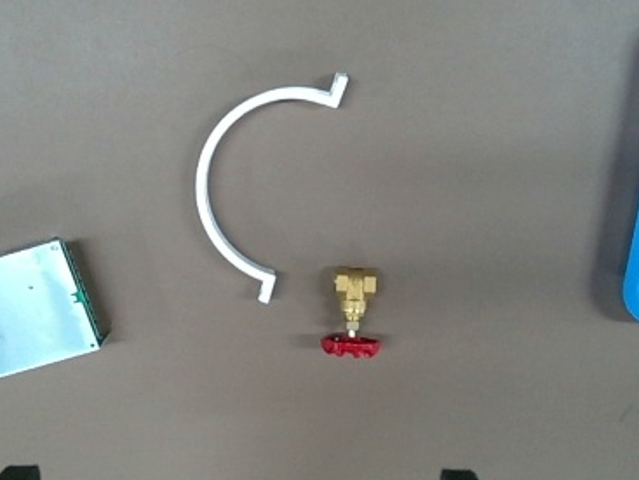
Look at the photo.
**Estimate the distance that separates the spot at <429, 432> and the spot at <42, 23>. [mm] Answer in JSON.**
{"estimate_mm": 490}

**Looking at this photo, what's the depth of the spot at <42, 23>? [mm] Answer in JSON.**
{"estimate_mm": 530}

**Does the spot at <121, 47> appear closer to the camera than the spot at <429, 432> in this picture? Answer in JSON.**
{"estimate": true}

